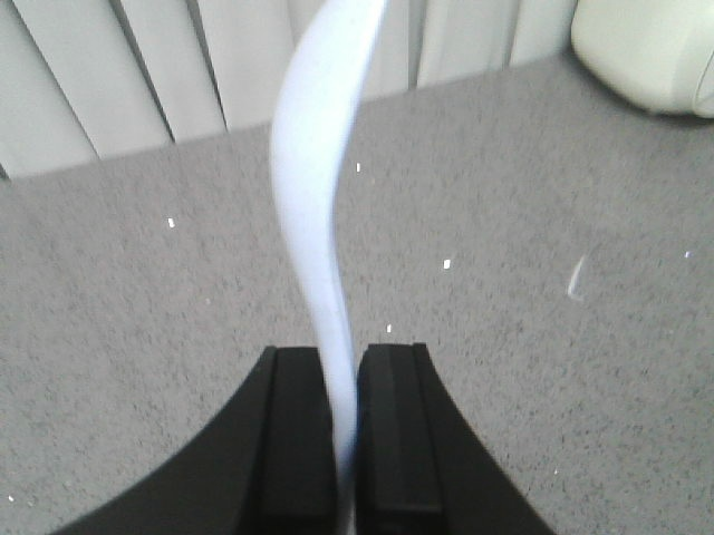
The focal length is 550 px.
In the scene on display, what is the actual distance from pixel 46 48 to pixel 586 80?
1.910 ft

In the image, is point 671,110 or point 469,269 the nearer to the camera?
point 469,269

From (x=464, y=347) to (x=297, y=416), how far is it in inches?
14.70

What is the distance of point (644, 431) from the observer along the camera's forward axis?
39.4 cm

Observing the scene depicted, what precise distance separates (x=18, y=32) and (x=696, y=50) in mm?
620

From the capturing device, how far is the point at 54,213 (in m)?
0.568

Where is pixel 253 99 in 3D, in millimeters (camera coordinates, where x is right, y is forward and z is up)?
(-99, 617, 163)

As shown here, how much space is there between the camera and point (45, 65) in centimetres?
52.0

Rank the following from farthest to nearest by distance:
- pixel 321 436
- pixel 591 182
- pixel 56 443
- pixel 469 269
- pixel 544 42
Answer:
pixel 544 42 → pixel 591 182 → pixel 469 269 → pixel 56 443 → pixel 321 436

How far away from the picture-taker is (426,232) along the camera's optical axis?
0.526 meters

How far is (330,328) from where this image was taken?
9.5 centimetres

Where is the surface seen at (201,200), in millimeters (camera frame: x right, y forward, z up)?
(-146, 570, 47)

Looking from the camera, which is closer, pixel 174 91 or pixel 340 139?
pixel 340 139

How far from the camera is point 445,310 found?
46.9cm

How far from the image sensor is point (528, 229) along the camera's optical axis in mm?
522

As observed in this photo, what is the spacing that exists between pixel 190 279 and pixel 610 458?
0.365 m

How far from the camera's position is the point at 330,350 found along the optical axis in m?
0.094

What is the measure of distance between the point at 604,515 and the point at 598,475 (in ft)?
0.083

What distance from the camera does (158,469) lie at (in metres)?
0.073

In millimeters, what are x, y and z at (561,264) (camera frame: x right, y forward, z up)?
(195, 493, -17)

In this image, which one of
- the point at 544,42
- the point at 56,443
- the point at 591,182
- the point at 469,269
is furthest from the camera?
the point at 544,42

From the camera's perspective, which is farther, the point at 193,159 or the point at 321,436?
the point at 193,159

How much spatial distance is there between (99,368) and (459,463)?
432 millimetres
